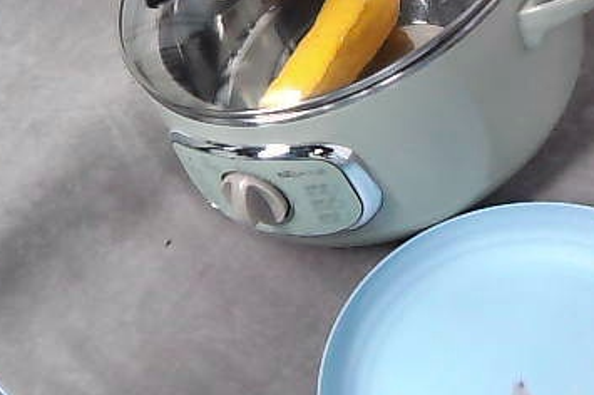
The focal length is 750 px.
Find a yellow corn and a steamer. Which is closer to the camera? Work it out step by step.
Yellow corn: pixel (335, 37), depth ≈ 43.9 cm
Steamer: pixel (425, 144), depth ≈ 36.7 cm
Comparison: 36.7 < 43.9
Closer to the camera: steamer
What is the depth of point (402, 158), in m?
0.370
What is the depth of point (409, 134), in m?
0.360
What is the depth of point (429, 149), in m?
0.371
